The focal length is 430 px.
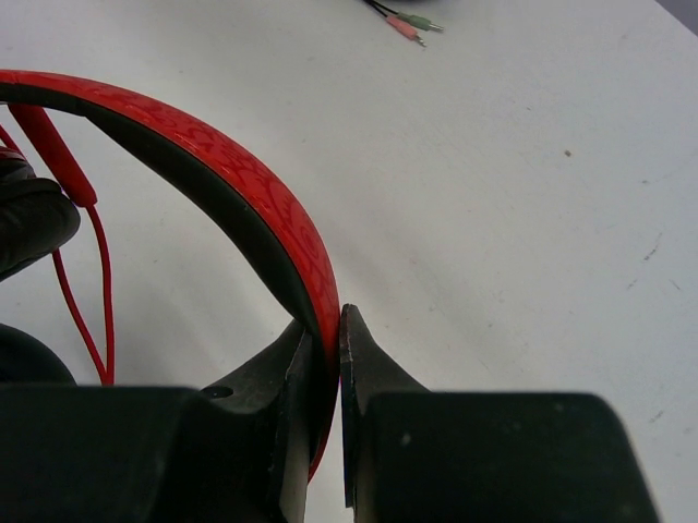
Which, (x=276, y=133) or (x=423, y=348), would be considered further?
(x=276, y=133)

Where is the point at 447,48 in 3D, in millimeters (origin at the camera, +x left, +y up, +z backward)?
(-96, 214, -413)

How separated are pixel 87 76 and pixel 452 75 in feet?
1.094

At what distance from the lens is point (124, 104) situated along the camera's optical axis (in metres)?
0.103

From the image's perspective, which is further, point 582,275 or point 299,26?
point 299,26

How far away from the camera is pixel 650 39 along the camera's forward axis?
0.433 meters

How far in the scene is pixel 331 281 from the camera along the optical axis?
12.2 centimetres

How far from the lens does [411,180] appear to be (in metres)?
0.367

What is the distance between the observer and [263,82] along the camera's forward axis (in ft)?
1.275

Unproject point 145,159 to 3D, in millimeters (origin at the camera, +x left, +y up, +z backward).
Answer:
(52, 28, -109)

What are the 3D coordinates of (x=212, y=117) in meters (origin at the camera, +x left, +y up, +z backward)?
(0.121, 0.133, -0.374)

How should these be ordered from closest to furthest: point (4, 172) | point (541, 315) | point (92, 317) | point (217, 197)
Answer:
point (217, 197) → point (4, 172) → point (92, 317) → point (541, 315)

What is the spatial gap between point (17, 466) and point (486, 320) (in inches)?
13.10

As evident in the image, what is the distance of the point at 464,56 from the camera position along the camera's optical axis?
41.2cm

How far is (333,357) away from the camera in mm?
117

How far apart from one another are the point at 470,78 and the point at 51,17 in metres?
0.397

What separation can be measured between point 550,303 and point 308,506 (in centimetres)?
23.8

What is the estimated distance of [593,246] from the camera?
0.359 metres

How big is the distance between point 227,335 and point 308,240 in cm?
22.7

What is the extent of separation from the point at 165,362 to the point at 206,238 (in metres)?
0.100

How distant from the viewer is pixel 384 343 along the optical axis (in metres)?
0.324

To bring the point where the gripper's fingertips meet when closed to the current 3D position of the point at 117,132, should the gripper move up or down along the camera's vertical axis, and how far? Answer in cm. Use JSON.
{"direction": "up", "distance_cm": 5.1}

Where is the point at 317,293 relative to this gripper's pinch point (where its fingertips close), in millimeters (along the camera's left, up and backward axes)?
(2, 10, 38)

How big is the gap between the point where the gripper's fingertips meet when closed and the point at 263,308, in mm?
187

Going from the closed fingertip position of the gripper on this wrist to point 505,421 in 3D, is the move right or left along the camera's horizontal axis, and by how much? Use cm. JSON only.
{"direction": "right", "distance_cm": 1.8}

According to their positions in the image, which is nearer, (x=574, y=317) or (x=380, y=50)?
(x=574, y=317)

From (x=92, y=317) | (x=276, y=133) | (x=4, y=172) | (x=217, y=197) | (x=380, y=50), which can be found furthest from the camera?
(x=380, y=50)
